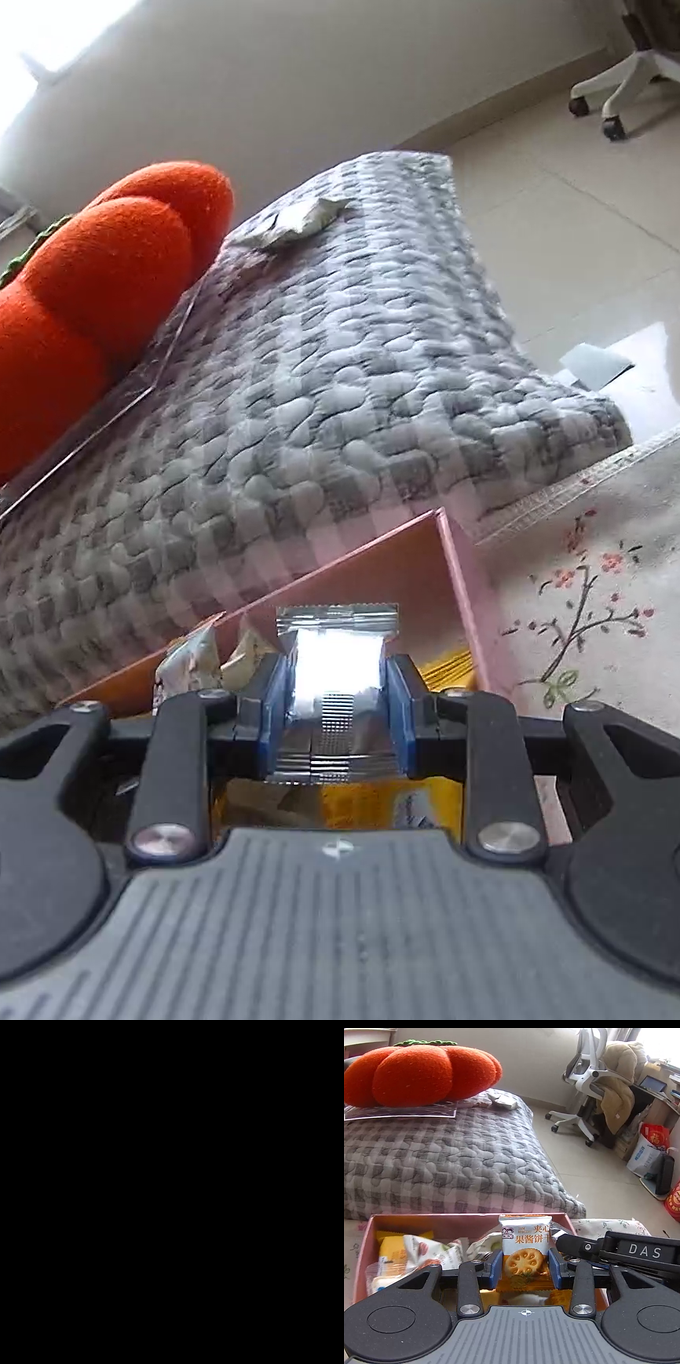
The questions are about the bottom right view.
**Question:** Depth to the spot at pixel (608, 1061), please. (in cm) Roughly is fine.
**Answer:** 111

**Question:** Tell me which of the jam biscuit packet at (525, 1247) and the spot at pixel (522, 1321) is more distant from the lens.
**Answer:** jam biscuit packet at (525, 1247)

**Question:** From the camera's point of view, which is nearer: the spot at pixel (395, 1238) or the spot at pixel (472, 1350)?
**Answer:** spot at pixel (472, 1350)

**Question:** is the spot at pixel (533, 1312) more distant from the lens than the spot at pixel (628, 1116)
Return a boolean.
**Answer:** false

**Question:** Along the viewing direction, how far away is the spot at pixel (551, 1062)? (in cm) Roughly is fine.
**Answer:** 171

**Question:** Taking depth into account, what's the distance between the jam biscuit packet at (525, 1247) and the spot at pixel (551, 1062)? (in cm) Roughly is fine.
**Answer:** 220

